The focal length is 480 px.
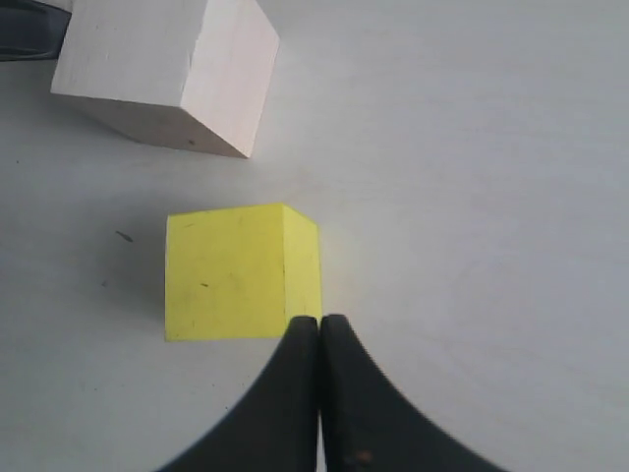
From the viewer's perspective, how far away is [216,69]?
239mm

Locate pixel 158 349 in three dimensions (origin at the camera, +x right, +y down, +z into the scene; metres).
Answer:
(-0.092, 0.079, 0.292)

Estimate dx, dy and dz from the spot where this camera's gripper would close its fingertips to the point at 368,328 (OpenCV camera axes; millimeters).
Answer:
(28, 26, 138)

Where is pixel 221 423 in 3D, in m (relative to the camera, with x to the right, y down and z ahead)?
(-0.013, 0.030, 0.071)

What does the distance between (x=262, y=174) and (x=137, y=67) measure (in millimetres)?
93

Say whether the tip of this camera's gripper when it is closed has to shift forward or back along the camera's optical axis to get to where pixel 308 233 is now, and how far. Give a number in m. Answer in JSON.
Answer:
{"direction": "forward", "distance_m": 0.134}

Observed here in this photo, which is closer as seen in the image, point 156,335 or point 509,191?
point 509,191

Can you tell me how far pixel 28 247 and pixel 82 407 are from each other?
116 mm

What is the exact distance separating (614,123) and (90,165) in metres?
0.32

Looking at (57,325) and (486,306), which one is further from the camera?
(57,325)

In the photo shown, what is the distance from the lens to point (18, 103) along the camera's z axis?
1.197 ft

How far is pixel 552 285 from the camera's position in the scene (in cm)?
23.7

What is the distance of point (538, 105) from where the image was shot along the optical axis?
0.838 feet

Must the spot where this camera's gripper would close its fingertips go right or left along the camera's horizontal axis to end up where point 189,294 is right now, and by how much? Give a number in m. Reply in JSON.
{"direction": "left", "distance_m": 0.059}

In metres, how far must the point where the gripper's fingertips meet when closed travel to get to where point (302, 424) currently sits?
0.05

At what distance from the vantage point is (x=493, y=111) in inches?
10.29

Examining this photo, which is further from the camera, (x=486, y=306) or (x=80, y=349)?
(x=80, y=349)

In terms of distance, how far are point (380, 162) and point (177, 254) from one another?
122mm

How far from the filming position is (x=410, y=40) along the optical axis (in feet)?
0.93

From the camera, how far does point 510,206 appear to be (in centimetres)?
25.0

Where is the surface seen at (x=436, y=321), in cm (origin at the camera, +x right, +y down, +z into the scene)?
(6.3, 5.3, 24.9)

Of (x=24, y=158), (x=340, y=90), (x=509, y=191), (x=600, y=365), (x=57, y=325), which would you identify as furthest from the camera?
(x=24, y=158)

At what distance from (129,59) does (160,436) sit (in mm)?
206

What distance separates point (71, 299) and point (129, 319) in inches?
1.84

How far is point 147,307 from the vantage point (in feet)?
0.98

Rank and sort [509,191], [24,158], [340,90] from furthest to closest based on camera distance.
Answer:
[24,158], [340,90], [509,191]

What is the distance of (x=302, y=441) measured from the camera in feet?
0.22
